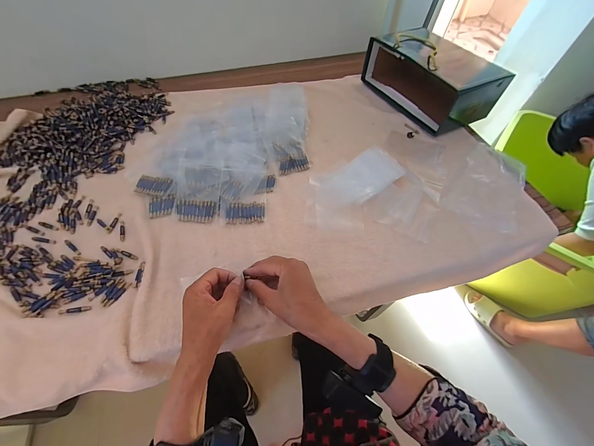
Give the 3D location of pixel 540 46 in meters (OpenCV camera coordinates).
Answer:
(1.064, -0.769, 1.145)

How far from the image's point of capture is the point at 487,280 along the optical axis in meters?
1.190

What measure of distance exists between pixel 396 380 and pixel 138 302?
0.356 m

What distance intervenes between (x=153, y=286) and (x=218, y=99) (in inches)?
18.62

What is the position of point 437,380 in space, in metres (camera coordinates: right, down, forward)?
(0.161, 0.181, 0.301)

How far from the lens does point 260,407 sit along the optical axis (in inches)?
37.82

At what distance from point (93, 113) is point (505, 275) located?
149.9 cm

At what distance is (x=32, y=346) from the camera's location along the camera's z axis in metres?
0.335

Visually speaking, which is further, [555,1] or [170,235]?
[555,1]

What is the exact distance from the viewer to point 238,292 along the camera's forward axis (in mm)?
338

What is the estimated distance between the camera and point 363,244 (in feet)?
1.417

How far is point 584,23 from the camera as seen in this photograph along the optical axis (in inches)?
39.34

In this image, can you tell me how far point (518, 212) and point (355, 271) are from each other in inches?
12.36

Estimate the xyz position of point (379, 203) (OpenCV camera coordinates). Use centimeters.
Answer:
(14.8, -3.5, 46.8)

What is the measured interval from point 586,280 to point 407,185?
32.92 inches

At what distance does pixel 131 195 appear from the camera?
0.477 meters

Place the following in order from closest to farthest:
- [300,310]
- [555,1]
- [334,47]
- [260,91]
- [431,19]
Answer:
[300,310] → [260,91] → [334,47] → [555,1] → [431,19]

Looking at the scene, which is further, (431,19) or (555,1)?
(431,19)

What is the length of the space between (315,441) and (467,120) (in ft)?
2.465

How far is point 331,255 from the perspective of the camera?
0.418m

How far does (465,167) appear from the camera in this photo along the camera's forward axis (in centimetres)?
49.8

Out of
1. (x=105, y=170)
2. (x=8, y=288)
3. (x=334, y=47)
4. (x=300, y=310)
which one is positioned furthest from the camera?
(x=334, y=47)

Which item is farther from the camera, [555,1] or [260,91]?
[555,1]
